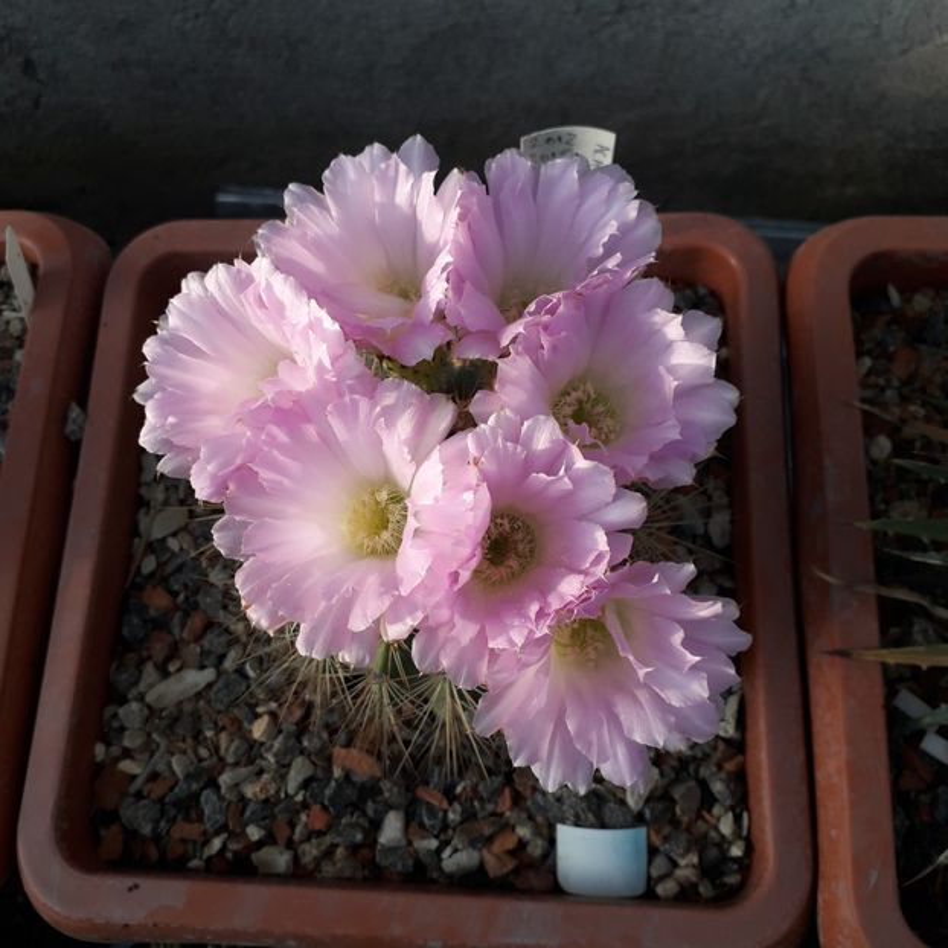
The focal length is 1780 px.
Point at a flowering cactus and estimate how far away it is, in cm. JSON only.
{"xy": [461, 442], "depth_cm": 27.0}
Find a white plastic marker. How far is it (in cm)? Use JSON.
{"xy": [570, 144], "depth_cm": 36.0}
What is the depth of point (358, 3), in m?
0.414
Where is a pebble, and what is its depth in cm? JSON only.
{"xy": [180, 686], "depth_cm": 37.4}
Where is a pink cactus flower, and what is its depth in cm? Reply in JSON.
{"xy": [336, 517], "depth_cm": 28.4}
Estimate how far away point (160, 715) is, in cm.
37.3
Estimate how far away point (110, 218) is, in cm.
47.5
